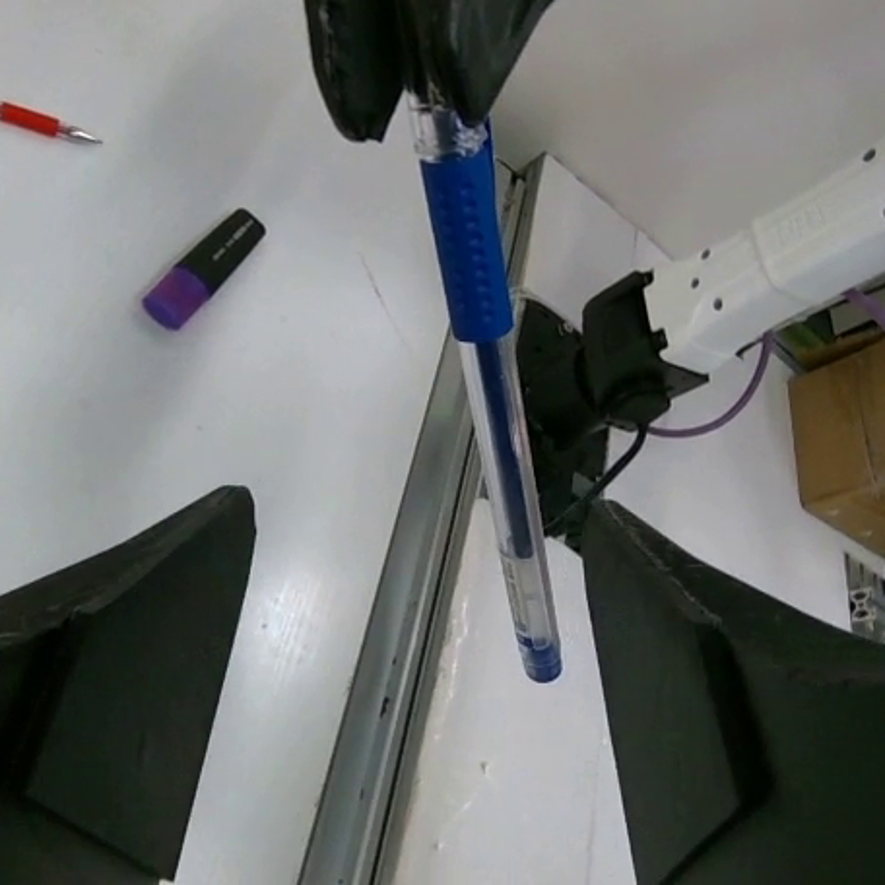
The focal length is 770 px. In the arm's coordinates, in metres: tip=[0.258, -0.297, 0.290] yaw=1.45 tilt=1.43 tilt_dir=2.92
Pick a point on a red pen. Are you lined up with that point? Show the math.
Red pen: pixel (10, 113)
Spot straight below the gripper: (79, 700)
Offset right in the image: about -0.111 m
Offset up in the image: about 0.299 m
Image right, in the arm's axes = (cos(yaw), sin(yaw)) = (cos(1.45), sin(1.45)) = (0.121, 0.993)
Image up, in the arm's axes = (-sin(yaw), cos(yaw)) = (-0.993, 0.121)
Move = offset right * image right + offset up * image up = -0.111 * (0.121, 0.993) + 0.299 * (-0.993, 0.121) = (-0.310, -0.074) m
Target = tip + move = (0.258, -0.297) + (-0.310, -0.074) = (-0.052, -0.371) m
Distance to move = sqrt((-0.310)^2 + (-0.074)^2) = 0.319 m
Lined up (within 0.02 m)? 0.319 >= 0.02, so no
